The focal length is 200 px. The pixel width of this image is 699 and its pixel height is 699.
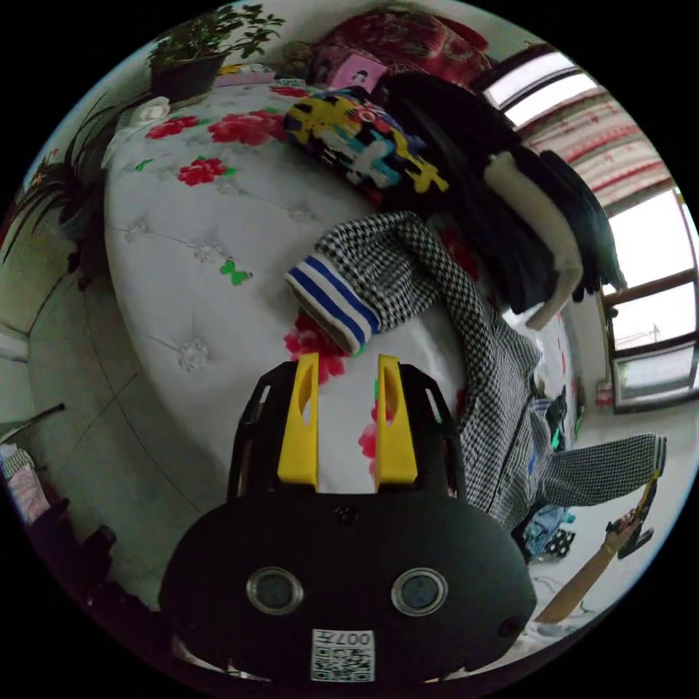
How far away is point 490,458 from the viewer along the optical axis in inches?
17.65

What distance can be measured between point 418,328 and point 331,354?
0.222 meters

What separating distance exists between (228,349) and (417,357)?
1.258ft

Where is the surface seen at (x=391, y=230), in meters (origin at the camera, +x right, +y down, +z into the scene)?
(0.081, -0.276, 0.392)

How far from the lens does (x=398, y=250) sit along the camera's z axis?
41.9 centimetres

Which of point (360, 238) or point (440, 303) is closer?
point (360, 238)

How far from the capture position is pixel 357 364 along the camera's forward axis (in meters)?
0.382

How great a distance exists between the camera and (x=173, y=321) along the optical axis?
27.4 cm

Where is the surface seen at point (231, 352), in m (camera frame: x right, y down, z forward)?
(-0.208, -0.006, 0.308)

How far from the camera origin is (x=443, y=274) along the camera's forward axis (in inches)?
16.61

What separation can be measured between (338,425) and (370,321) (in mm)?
190

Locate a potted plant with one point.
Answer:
(196,51)

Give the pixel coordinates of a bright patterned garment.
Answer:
(356,143)

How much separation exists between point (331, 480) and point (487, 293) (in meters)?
0.661

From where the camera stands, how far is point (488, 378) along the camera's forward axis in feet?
1.480

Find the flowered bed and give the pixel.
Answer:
(182, 240)

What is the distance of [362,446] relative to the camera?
0.357 metres

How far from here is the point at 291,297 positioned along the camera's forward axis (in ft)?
1.194
